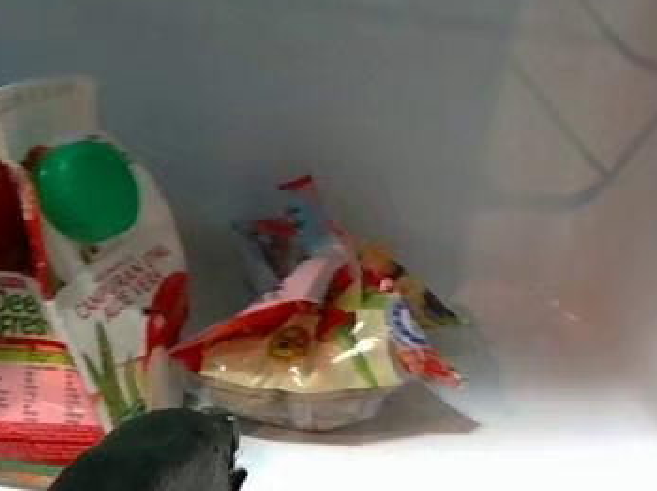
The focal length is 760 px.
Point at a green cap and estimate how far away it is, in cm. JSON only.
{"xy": [87, 192], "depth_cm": 21.5}
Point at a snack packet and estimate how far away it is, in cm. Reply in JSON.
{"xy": [317, 343], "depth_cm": 26.3}
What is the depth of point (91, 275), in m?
0.218
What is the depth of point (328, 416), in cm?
27.0
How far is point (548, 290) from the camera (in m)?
0.376
